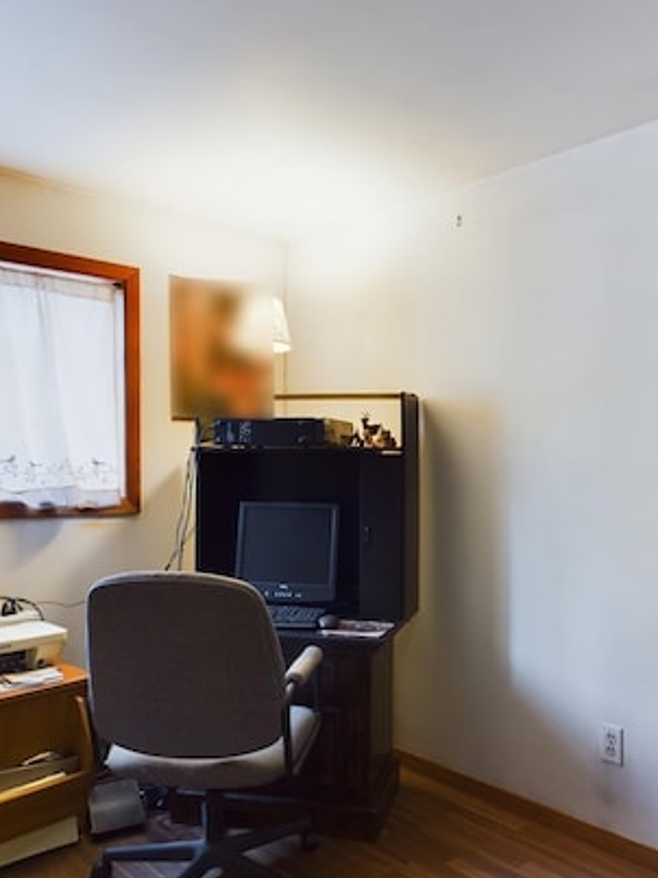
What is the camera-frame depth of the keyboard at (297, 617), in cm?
256.2
